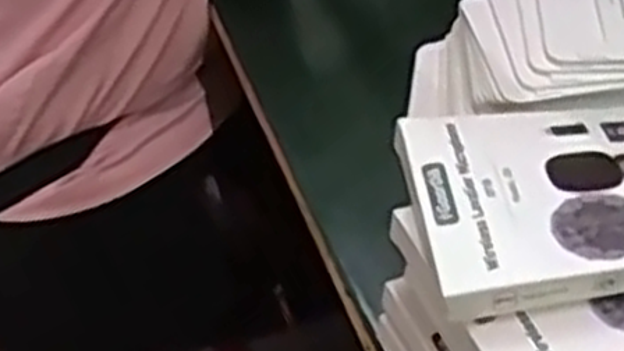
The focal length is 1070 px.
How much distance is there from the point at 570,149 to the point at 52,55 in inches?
14.42

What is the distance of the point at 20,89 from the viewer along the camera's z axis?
0.683 meters

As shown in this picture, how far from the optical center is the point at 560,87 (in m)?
0.528

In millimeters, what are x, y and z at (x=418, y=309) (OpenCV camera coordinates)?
(44, 56, 447)

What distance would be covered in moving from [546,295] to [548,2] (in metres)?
0.247

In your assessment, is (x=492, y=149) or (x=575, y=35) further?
(x=575, y=35)

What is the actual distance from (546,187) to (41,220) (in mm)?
428

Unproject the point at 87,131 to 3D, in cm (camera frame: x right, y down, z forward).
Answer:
(-15.3, -3.0, 74.1)

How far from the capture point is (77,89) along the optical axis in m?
0.698

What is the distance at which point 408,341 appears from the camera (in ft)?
1.484

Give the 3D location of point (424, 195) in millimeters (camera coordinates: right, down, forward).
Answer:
(44, 8, 418)

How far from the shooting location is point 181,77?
2.449ft

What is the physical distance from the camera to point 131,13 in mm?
689

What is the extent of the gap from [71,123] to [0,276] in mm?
153

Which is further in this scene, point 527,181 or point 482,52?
point 482,52

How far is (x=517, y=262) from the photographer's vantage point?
38.3 cm

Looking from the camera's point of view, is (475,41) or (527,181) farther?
(475,41)

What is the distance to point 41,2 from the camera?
662mm

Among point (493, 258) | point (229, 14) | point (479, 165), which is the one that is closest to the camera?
point (493, 258)

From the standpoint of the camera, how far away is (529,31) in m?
0.563

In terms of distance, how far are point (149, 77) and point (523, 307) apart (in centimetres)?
40.6

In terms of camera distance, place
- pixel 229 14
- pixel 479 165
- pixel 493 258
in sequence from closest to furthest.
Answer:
pixel 493 258
pixel 479 165
pixel 229 14

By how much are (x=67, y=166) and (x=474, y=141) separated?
0.394 metres
